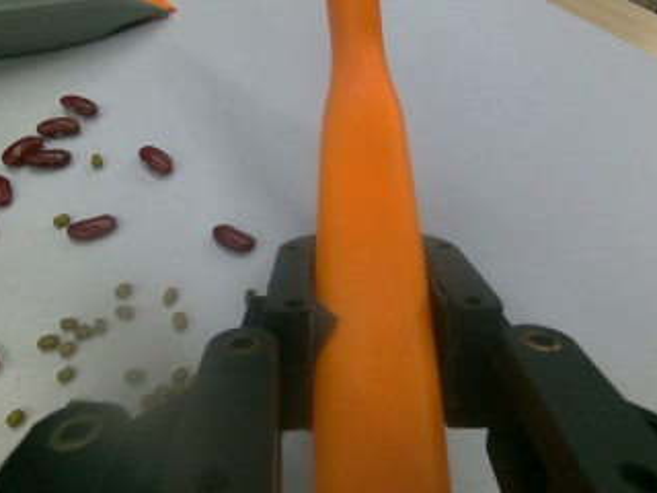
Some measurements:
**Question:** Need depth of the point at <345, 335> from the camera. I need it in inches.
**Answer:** 3.1in, roughly.

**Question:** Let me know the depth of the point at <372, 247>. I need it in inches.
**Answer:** Close to 3.2in.

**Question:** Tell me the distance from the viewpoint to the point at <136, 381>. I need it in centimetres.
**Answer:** Close to 13.2cm.

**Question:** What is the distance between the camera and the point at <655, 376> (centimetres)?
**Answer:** 15.3cm, roughly.

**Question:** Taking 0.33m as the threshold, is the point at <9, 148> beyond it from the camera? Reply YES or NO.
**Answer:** NO

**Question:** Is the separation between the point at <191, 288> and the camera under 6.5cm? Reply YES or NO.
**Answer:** NO

